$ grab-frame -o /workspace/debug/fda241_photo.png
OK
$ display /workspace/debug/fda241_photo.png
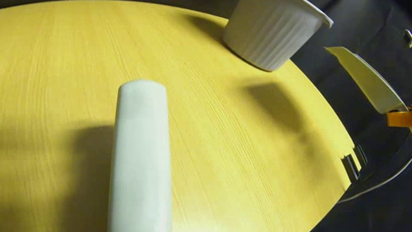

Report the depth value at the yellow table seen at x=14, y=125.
149 mm
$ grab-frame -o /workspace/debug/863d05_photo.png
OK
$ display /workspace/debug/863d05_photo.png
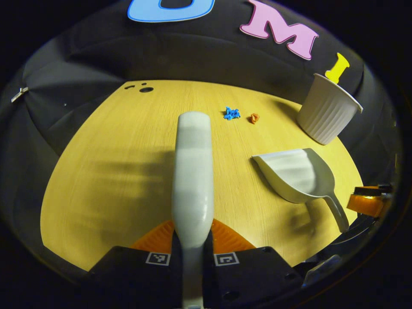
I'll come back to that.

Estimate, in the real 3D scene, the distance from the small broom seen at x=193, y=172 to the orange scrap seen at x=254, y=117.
327 mm
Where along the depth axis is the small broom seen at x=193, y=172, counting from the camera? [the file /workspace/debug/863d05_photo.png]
114 mm
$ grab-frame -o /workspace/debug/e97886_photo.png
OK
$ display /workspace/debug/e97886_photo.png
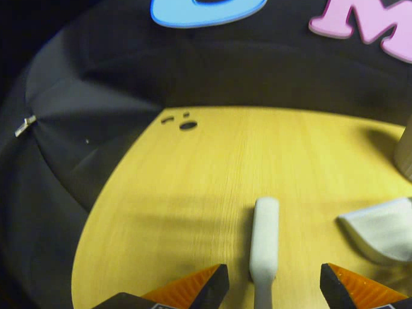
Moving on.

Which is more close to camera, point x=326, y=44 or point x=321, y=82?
point x=326, y=44
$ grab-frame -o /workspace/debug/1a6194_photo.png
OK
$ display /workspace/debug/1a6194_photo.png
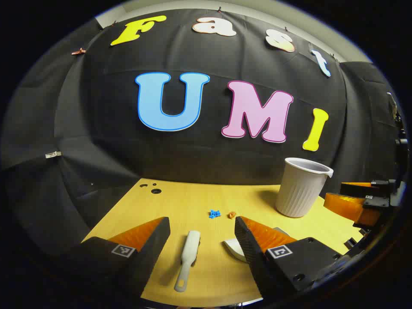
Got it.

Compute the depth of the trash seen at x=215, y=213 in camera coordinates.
484 mm
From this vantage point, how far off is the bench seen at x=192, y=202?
566 mm
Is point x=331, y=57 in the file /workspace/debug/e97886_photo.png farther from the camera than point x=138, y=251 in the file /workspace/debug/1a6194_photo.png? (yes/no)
yes
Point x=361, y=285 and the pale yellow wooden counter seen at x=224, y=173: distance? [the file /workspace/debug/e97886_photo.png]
332 mm
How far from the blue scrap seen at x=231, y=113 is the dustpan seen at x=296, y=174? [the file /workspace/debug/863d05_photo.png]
247 mm
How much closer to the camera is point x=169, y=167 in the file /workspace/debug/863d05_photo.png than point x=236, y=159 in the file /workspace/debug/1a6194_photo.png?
456 mm
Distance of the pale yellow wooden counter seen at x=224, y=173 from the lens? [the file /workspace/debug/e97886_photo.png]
385 mm
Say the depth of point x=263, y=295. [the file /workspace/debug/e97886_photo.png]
134 mm
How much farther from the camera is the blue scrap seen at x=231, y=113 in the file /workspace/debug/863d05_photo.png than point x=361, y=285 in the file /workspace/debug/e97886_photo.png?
306 mm
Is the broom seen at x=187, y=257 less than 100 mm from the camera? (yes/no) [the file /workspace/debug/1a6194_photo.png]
no
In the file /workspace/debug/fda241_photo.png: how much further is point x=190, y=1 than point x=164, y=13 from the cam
97 mm
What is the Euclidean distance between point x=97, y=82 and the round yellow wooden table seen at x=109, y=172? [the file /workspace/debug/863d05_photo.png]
510 mm
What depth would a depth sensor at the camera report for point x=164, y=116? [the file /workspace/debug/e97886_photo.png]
670 mm
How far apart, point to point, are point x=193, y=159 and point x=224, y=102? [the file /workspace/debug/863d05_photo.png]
382 mm
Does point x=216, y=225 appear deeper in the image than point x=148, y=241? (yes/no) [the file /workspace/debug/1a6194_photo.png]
yes
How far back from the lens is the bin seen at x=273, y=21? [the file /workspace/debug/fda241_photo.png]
389 mm
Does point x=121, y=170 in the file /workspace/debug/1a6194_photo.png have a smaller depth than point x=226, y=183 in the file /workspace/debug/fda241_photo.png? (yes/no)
no
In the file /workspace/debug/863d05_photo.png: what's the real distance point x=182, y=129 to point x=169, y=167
123 mm
